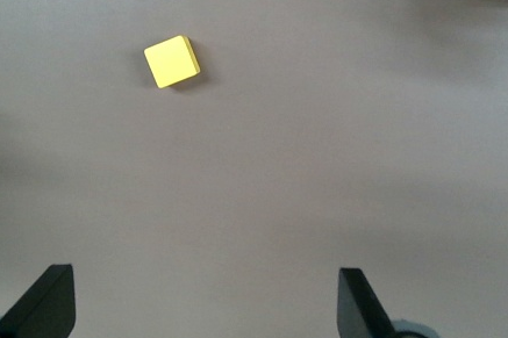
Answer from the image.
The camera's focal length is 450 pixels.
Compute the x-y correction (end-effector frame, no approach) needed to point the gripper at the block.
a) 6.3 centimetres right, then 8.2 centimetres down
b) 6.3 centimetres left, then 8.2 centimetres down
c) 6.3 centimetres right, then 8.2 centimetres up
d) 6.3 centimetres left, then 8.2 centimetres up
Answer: d
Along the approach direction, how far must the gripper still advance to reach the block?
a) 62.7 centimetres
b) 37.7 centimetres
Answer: b
